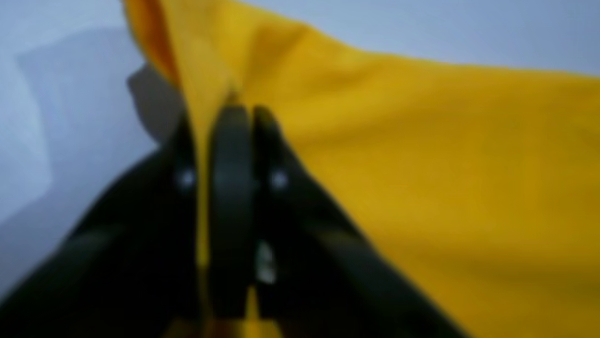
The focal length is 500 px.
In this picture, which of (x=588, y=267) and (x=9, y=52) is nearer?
(x=9, y=52)

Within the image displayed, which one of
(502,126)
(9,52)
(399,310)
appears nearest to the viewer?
(399,310)

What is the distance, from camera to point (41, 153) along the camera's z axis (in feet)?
0.353

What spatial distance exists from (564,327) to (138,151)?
0.403ft

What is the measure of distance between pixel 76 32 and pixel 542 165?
128mm

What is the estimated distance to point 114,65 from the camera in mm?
116

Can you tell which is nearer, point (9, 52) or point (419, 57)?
point (9, 52)

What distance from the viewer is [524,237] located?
5.65 inches

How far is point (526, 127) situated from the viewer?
14.9 centimetres

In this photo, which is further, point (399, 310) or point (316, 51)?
point (316, 51)

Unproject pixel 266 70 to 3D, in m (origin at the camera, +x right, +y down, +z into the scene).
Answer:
(-0.009, -0.024, 0.123)

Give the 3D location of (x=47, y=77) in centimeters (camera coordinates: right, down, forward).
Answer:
(-5.9, -2.1, 10.9)

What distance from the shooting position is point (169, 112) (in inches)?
4.72

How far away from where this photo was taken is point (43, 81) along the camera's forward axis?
0.357ft

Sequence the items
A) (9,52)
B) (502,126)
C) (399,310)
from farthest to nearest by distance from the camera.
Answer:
(502,126) → (9,52) → (399,310)

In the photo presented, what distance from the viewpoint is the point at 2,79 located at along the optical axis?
10.5cm

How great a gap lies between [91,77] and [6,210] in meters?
0.036

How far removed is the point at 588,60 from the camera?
176 millimetres

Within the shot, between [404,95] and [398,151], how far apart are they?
15 millimetres

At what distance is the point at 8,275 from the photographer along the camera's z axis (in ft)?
0.336

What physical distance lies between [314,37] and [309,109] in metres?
0.019

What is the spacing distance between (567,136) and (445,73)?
0.134 feet

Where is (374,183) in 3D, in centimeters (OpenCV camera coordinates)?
(1.8, 0.4, 13.1)
